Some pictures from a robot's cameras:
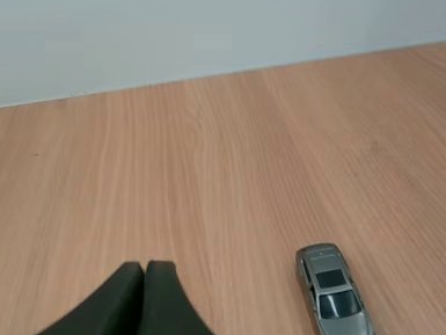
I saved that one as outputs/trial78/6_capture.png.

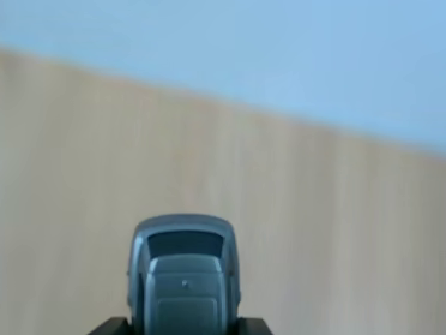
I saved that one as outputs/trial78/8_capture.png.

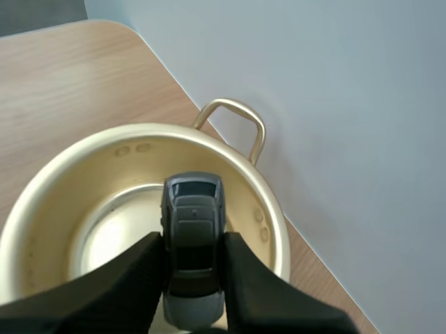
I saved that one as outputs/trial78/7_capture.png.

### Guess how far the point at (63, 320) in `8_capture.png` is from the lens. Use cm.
22.7 centimetres

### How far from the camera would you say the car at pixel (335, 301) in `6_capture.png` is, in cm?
23.1 centimetres

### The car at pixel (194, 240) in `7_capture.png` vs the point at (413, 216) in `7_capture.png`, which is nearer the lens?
the car at pixel (194, 240) in `7_capture.png`

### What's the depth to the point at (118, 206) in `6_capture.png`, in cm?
33.0 centimetres

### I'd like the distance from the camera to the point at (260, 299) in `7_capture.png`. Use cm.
6.1 centimetres

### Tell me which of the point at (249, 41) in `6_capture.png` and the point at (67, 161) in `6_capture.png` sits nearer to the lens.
the point at (67, 161) in `6_capture.png`

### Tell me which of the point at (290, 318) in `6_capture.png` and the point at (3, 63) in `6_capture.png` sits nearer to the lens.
the point at (290, 318) in `6_capture.png`

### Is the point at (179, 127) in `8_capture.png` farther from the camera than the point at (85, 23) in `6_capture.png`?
no

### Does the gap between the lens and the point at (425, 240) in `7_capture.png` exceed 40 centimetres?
no

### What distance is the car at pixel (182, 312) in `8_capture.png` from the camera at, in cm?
10.6 centimetres

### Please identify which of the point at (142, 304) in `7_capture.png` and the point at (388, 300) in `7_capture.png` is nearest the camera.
the point at (142, 304) in `7_capture.png`

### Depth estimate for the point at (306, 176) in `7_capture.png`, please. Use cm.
22.1 centimetres

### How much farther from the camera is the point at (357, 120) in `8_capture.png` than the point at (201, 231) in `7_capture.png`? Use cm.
20.1 centimetres

